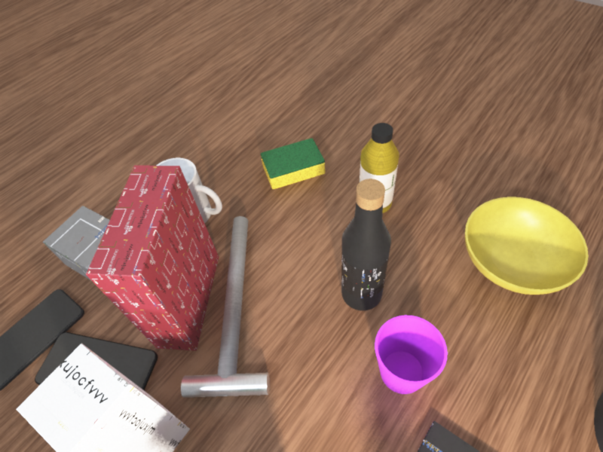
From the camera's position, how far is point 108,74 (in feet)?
3.362

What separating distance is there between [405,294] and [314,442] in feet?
0.780

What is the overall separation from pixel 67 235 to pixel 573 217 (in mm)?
796

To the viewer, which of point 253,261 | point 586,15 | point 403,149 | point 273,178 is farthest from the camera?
point 586,15

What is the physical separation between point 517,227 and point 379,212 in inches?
12.87

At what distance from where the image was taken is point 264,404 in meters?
0.546

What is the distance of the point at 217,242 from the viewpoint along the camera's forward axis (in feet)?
2.311

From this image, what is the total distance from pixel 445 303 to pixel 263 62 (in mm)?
706

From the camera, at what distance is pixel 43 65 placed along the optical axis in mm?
1071

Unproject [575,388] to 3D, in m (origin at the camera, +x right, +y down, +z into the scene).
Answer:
(0.342, 0.203, 0.530)

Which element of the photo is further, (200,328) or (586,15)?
(586,15)

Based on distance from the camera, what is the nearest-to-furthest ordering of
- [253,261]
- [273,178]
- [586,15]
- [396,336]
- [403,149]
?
[396,336]
[253,261]
[273,178]
[403,149]
[586,15]

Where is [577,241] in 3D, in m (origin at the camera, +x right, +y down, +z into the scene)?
(0.394, 0.022, 0.606)

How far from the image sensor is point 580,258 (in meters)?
0.593

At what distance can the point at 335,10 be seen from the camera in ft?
3.696

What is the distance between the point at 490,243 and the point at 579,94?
0.444 metres

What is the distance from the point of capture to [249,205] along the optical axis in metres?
0.747

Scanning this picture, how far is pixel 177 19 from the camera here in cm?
116.3

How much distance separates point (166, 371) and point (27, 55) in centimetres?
98.8

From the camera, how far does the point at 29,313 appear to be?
64.2 cm

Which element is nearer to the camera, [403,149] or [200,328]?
[200,328]

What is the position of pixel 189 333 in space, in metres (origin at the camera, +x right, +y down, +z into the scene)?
(-0.149, 0.143, 0.566)
